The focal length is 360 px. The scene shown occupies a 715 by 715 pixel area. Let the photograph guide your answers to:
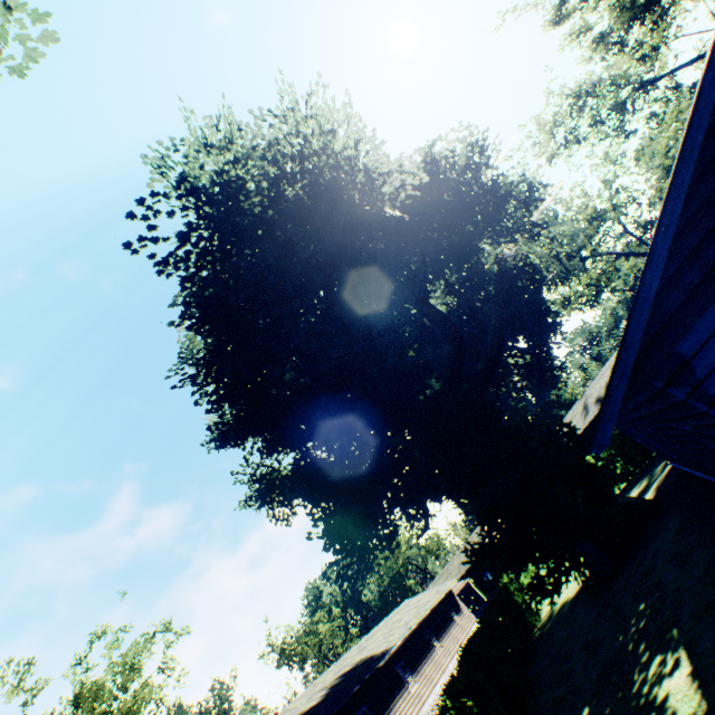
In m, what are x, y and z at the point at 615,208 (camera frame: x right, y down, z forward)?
(26.99, -15.63, 37.47)

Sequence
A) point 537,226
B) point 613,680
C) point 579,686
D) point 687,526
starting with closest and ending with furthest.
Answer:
1. point 613,680
2. point 579,686
3. point 687,526
4. point 537,226

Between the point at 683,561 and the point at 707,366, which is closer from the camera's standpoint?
the point at 707,366

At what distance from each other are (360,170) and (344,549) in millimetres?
21293

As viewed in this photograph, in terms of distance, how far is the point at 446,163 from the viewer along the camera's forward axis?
19203mm

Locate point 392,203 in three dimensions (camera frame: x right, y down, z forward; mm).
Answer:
(1299, -5670, 13195)

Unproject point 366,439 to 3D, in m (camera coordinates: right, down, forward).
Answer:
(0.50, 4.34, 18.88)

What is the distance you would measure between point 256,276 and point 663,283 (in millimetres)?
13585

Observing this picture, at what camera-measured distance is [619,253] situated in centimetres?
3575

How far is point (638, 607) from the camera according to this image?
417 inches

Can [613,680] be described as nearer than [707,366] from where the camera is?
No

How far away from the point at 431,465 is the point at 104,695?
25.3 m

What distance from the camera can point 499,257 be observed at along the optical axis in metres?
24.5

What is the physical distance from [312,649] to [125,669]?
167 ft

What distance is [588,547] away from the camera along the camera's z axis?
616 inches

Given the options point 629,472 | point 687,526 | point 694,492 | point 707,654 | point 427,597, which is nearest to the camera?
point 707,654

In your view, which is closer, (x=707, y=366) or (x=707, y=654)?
(x=707, y=366)

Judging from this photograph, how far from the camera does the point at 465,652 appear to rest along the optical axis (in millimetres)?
13000

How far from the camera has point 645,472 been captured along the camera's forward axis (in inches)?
945

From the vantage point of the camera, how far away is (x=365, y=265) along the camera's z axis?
17.7 metres

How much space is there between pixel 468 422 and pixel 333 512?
856cm

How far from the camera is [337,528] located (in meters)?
21.6

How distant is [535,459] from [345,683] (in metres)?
17.7
